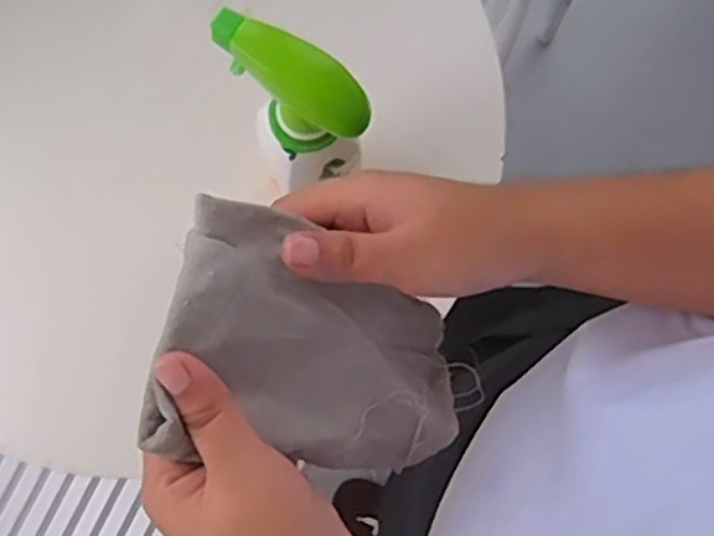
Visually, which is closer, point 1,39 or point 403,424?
point 403,424

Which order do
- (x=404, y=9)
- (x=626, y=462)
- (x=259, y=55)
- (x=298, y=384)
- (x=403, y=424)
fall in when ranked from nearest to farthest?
(x=626, y=462) → (x=298, y=384) → (x=403, y=424) → (x=259, y=55) → (x=404, y=9)

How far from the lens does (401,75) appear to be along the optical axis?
0.72 m

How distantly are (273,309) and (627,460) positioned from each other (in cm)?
13.3

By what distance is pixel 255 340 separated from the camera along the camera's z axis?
288 millimetres

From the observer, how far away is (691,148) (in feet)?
5.27

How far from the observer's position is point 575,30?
1.47 m

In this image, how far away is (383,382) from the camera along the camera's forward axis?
0.32m

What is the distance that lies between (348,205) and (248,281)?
0.06 meters

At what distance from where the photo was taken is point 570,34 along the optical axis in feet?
4.85

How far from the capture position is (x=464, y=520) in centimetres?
31.8

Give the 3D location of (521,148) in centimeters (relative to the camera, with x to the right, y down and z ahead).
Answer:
(32.6, -23.8, 155.7)

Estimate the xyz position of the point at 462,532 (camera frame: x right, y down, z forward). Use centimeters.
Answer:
(4.2, 10.6, 31.2)

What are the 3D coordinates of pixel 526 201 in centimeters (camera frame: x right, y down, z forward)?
(6.9, -2.7, 31.7)

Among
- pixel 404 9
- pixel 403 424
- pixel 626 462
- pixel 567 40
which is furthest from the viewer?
pixel 567 40

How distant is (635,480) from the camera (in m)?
0.25

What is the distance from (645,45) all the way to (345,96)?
4.135 ft

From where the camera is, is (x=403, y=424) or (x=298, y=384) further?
(x=403, y=424)

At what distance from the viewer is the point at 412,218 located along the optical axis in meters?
0.30

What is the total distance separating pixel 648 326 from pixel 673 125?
1335 millimetres

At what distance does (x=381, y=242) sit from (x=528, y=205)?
65mm

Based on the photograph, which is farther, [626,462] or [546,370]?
[546,370]

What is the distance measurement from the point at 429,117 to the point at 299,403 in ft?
1.56
